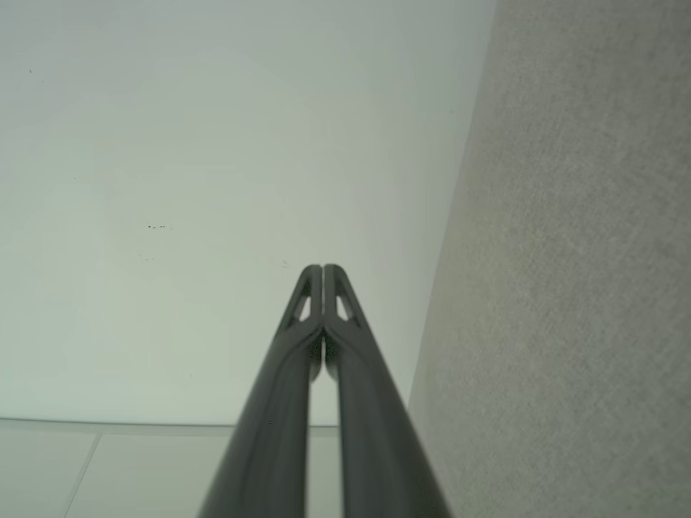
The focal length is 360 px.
I need to know which of point x=416, y=87 and point x=671, y=454 is farther from the camera.
Answer: point x=416, y=87
How far into the scene is point x=141, y=435, counting from the camera?
Answer: about 80.2 cm
Kindly provide the distance between point x=443, y=104 and point x=671, y=454.
Answer: about 52.1 cm
In the actual world, point x=425, y=96 is how far from point x=141, y=435?
Answer: about 94.9 cm
